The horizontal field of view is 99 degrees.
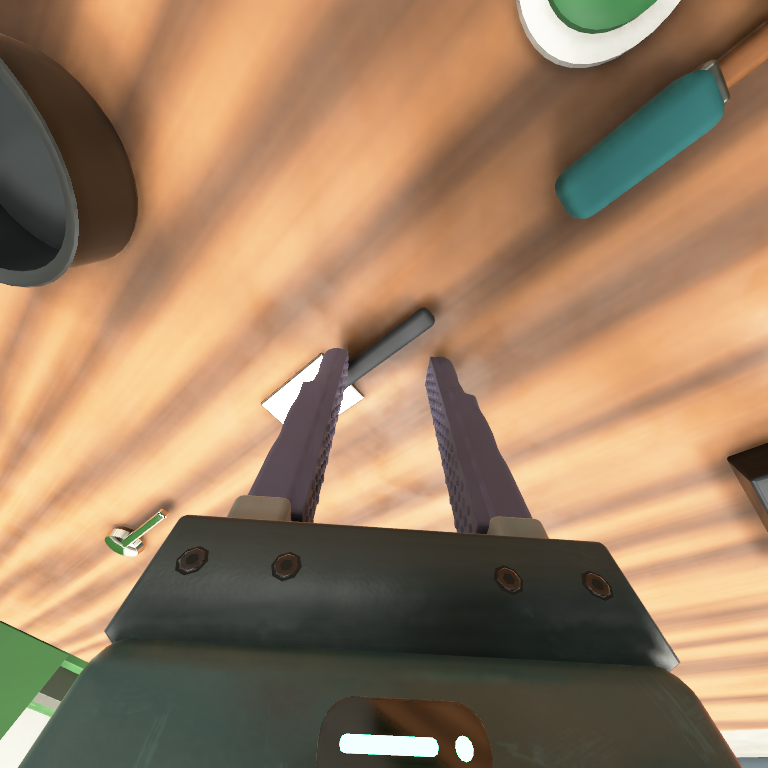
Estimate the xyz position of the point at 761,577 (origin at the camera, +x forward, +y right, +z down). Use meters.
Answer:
(0.215, 0.250, 0.128)

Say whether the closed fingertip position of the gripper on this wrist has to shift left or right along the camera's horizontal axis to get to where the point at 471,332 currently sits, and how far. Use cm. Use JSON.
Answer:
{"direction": "right", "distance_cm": 4.1}

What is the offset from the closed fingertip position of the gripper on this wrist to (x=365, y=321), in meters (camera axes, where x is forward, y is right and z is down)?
(-0.002, -0.011, -0.023)

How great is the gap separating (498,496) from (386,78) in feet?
0.48

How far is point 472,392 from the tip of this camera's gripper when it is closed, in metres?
0.05

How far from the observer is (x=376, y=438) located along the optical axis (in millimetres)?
204

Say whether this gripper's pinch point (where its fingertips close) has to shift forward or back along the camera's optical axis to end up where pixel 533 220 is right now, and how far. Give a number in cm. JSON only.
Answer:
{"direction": "back", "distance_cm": 3.5}

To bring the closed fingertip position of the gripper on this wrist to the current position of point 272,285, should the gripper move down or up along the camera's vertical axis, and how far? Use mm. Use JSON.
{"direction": "up", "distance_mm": 41}

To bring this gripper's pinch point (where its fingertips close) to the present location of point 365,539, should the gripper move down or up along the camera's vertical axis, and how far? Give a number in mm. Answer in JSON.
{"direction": "down", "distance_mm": 37}

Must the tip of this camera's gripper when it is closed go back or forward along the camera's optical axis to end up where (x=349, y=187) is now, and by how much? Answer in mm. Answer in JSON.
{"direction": "back", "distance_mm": 31}

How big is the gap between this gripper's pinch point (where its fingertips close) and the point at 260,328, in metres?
0.07

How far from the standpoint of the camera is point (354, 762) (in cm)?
3.4

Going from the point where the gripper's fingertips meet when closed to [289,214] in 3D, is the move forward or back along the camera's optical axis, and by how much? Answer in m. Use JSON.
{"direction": "back", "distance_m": 0.022}

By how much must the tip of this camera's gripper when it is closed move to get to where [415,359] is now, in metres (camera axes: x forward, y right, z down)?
(0.005, 0.015, -0.004)

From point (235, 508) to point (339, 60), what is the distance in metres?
0.15

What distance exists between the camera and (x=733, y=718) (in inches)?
12.41

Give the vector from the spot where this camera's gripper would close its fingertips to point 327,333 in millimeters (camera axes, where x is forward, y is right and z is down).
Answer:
(5, -32, -18)

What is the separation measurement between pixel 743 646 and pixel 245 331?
0.44m

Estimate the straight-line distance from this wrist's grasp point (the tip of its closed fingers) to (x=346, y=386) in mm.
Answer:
25

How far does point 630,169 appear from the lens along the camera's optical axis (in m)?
0.10
